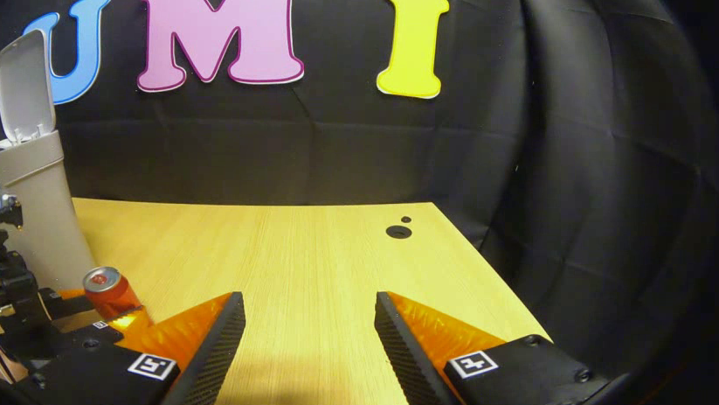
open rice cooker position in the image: not in this picture
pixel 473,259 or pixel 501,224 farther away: pixel 501,224
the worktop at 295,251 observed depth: 51.8 cm
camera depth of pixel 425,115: 62.0 cm
